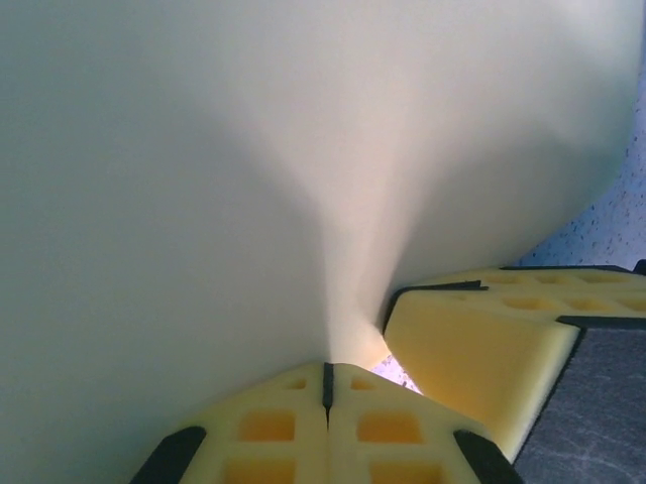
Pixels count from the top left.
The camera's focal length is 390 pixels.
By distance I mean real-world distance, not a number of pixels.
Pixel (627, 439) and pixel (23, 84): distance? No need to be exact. 11 cm
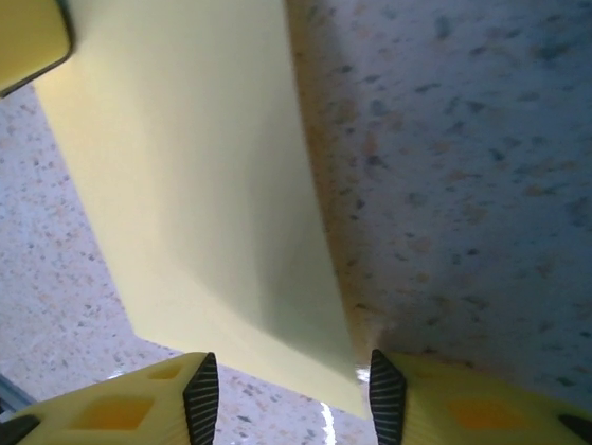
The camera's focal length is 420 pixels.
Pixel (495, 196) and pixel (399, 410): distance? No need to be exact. 4 cm
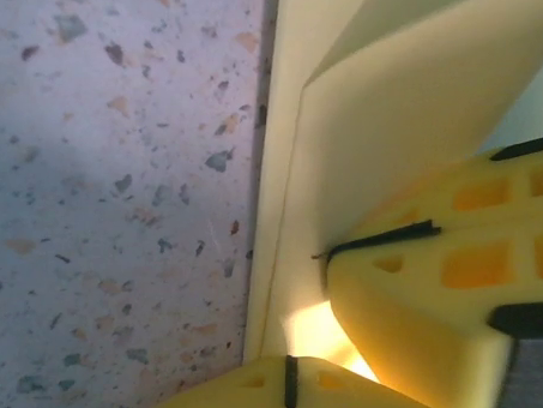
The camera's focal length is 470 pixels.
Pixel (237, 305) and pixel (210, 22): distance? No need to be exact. 5 cm
